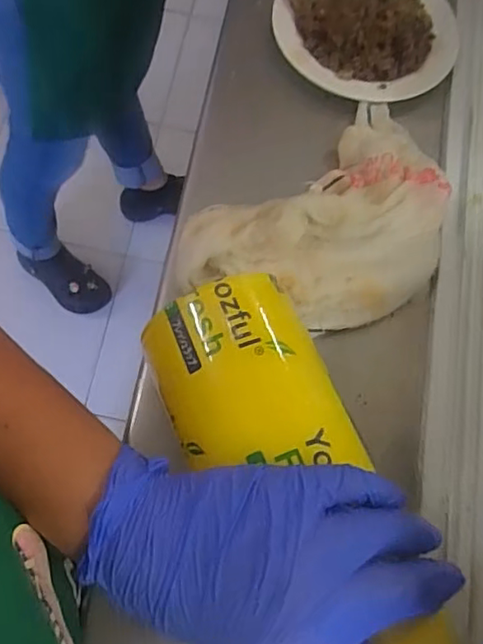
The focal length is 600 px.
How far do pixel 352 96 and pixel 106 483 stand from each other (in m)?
0.364

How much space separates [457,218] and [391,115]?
104 mm

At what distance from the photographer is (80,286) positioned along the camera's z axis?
1.293 m

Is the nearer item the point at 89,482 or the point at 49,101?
the point at 89,482

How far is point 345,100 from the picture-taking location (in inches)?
19.03

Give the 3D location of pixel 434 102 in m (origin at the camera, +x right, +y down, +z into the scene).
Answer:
(0.150, -0.171, 0.496)

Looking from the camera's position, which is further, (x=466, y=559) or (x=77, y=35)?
(x=77, y=35)

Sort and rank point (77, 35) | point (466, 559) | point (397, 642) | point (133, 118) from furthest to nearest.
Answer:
point (133, 118) > point (77, 35) > point (466, 559) > point (397, 642)

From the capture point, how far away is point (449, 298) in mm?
425

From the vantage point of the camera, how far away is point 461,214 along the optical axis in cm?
44.5

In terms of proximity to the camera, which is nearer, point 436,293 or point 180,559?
point 180,559

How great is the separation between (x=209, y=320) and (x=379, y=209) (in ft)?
0.579

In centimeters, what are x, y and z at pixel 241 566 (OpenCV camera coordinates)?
(-0.1, 10.3, 24.5)

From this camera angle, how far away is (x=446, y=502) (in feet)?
1.220

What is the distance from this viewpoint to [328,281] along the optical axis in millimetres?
404

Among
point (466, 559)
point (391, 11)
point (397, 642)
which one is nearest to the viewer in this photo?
point (397, 642)

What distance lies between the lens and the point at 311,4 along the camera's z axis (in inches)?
19.64

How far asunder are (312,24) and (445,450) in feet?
1.118

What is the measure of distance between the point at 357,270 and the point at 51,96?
0.723m

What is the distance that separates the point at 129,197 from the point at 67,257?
0.749 feet

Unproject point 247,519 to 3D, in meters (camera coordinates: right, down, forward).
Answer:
(0.002, 0.085, 0.250)

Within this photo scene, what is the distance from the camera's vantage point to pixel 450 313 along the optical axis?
42.2 cm

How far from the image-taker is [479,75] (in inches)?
20.57
